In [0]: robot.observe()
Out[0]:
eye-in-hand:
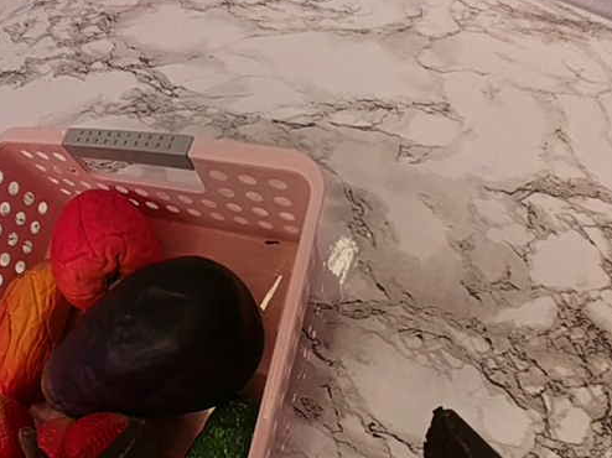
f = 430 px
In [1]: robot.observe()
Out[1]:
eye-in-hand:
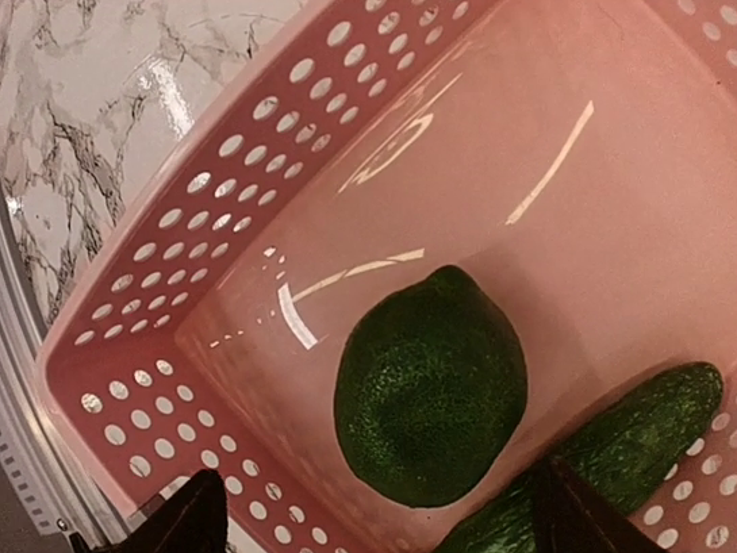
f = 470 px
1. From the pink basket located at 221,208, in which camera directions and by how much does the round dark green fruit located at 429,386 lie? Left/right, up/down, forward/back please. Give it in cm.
7 centimeters right; 5 centimeters down; 2 centimeters back
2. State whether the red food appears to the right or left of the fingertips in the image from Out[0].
left
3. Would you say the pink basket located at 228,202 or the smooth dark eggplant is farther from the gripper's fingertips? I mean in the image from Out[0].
the pink basket
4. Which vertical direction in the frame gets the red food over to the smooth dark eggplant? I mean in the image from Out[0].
down
